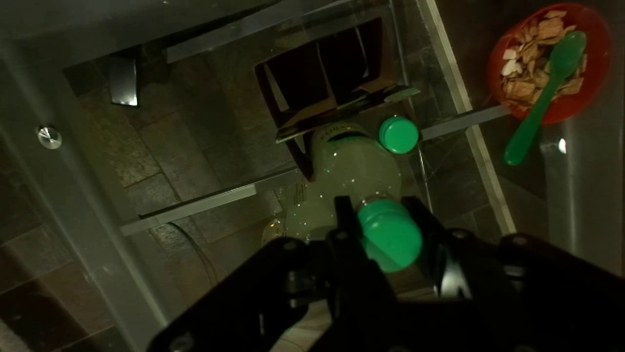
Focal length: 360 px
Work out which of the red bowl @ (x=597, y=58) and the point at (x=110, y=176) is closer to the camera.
red bowl @ (x=597, y=58)
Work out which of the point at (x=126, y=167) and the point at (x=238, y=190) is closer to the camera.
point at (x=238, y=190)
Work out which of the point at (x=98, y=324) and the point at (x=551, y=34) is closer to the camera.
point at (x=551, y=34)
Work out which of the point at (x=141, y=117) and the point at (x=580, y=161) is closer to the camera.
point at (x=580, y=161)
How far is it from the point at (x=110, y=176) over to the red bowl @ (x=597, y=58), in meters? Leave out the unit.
0.575
